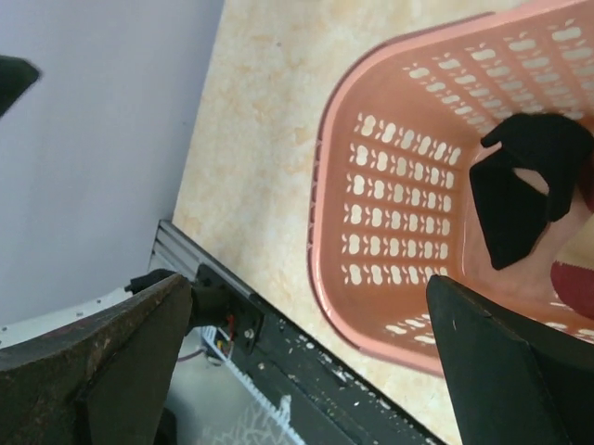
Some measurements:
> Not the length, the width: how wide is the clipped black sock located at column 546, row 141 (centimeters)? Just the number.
8.4
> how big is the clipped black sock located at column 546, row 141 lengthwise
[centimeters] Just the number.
12.8
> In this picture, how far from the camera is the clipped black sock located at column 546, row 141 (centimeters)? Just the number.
28.2
